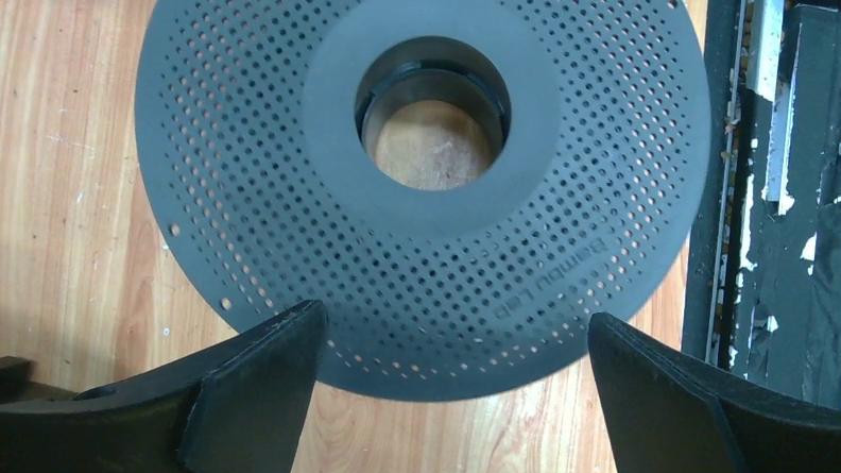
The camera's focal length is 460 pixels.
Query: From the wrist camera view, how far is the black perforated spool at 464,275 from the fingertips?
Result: approx. 0.6 in
